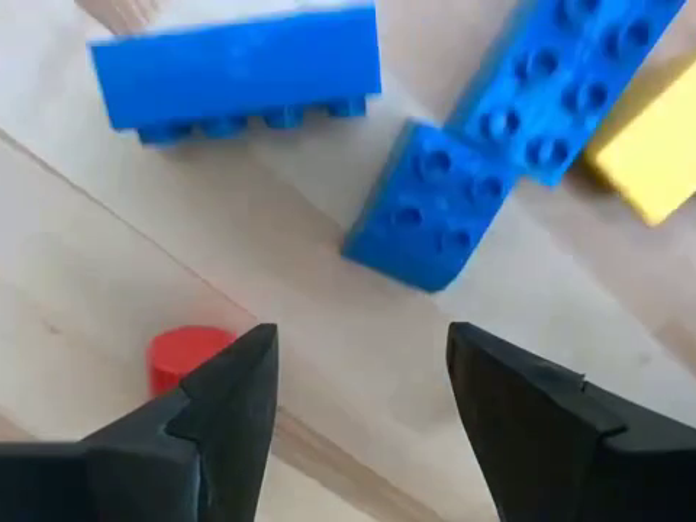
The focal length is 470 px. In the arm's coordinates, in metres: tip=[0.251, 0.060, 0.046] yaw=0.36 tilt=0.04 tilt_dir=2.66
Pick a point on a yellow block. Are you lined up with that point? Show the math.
Yellow block: pixel (673, 131)
Going straight down, the gripper lands at: (361, 266)
Error right in the picture ≈ 0.082 m
Error up in the picture ≈ 0.046 m
Picture right, in the arm's axes = (cos(yaw), sin(yaw)) = (cos(0.36), sin(0.36)) = (0.936, 0.352)
Picture up, in the arm's axes = (-sin(yaw), cos(yaw)) = (-0.352, 0.936)
Move = error right · picture right + error up · picture up = 0.082 · (0.936, 0.352) + 0.046 · (-0.352, 0.936) = (0.061, 0.072) m
Goal = tip + move = (0.251, 0.060) + (0.061, 0.072) = (0.312, 0.132) m
Distance to move = √(0.061² + 0.072²) = 0.094 m
Lined up (within 0.02 m)? 0.094 ≥ 0.02, so no
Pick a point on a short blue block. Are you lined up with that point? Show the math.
Short blue block: pixel (425, 218)
Going straight down, the gripper lands at: (361, 266)
Error right in the picture ≈ 0.017 m
Error up in the picture ≈ 0.022 m
Picture right, in the arm's axes = (cos(yaw), sin(yaw)) = (cos(0.36), sin(0.36)) = (0.936, 0.352)
Picture up, in the arm's axes = (-sin(yaw), cos(yaw)) = (-0.352, 0.936)
Move = error right · picture right + error up · picture up = 0.017 · (0.936, 0.352) + 0.022 · (-0.352, 0.936) = (0.008, 0.027) m
Goal = tip + move = (0.251, 0.060) + (0.008, 0.027) = (0.259, 0.087) m
Distance to move = √(0.008² + 0.027²) = 0.028 m
Lined up (within 0.02 m)? 0.028 ≥ 0.02, so no
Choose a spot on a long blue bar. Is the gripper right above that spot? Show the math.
Long blue bar: pixel (234, 73)
Going straight down, the gripper lands at: (361, 266)
Error right in the picture ≈ -0.033 m
Error up in the picture ≈ 0.059 m
Picture right, in the arm's axes = (cos(yaw), sin(yaw)) = (cos(0.36), sin(0.36)) = (0.936, 0.352)
Picture up, in the arm's axes = (-sin(yaw), cos(yaw)) = (-0.352, 0.936)
Move = error right · picture right + error up · picture up = -0.033 · (0.936, 0.352) + 0.059 · (-0.352, 0.936) = (-0.052, 0.044) m
Goal = tip + move = (0.251, 0.060) + (-0.052, 0.044) = (0.199, 0.104) m
Distance to move = √((-0.052)² + 0.044²) = 0.068 m
Lined up (within 0.02 m)? 0.068 ≥ 0.02, so no
